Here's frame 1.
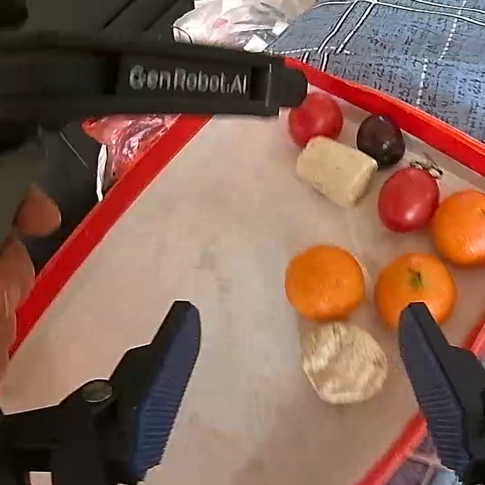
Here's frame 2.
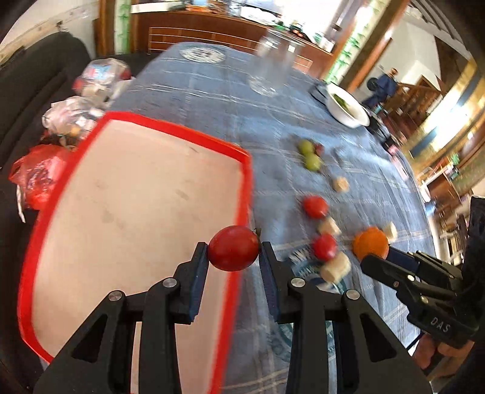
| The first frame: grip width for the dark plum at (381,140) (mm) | 29 |
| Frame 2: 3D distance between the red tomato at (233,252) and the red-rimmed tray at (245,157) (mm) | 147 |
